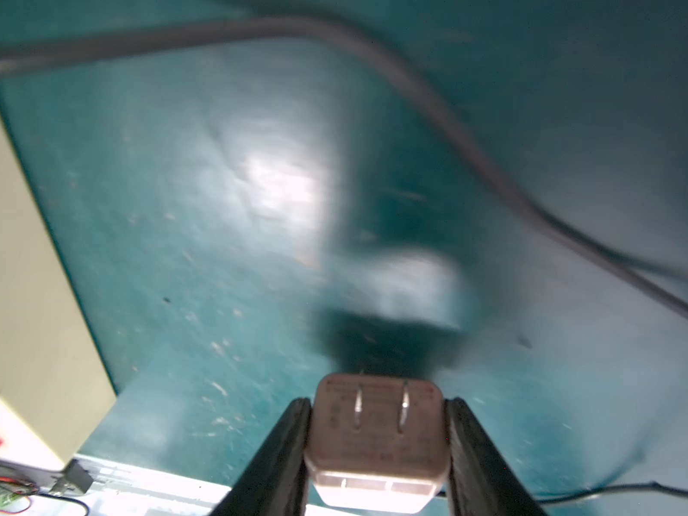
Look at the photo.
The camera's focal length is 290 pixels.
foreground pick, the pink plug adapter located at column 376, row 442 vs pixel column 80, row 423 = pink plug adapter located at column 376, row 442
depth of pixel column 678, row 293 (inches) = 2.6
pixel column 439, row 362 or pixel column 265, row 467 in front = pixel column 265, row 467
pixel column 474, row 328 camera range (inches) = 3.4
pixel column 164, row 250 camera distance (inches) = 3.4
